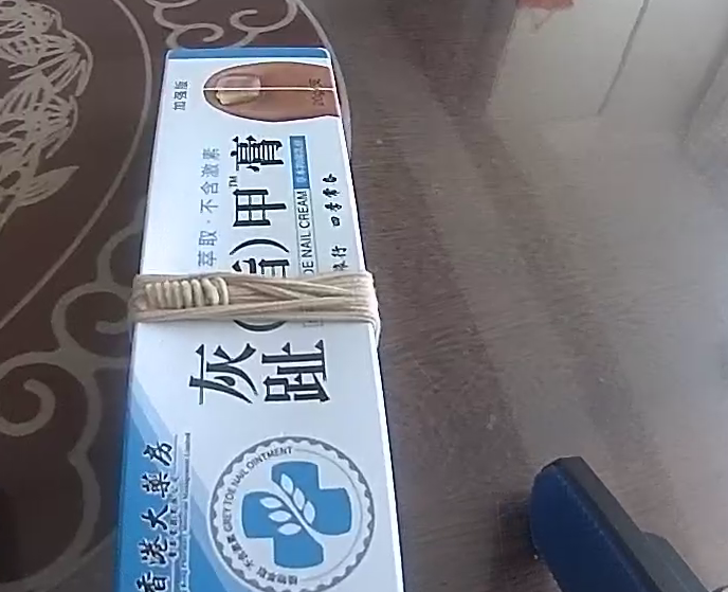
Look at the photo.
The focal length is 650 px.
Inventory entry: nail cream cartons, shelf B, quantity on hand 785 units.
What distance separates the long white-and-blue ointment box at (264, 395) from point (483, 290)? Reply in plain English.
Looks like 0.07 m.
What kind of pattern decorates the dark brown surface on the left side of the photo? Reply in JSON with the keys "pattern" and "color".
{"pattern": "swirling scrolls and leaves", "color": "beige"}
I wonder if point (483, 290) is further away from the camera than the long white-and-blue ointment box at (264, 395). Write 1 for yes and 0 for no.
1
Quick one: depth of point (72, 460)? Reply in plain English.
Maybe 0.11 m.
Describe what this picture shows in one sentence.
A long carton with Chinese writing and a rubber band around its middle is seen up close, with a dark patterned surface to the left and a brown floor to the right.
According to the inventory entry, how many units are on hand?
785 units
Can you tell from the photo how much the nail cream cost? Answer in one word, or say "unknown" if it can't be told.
Unknown
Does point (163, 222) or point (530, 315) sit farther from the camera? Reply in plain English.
That would be point (530, 315).
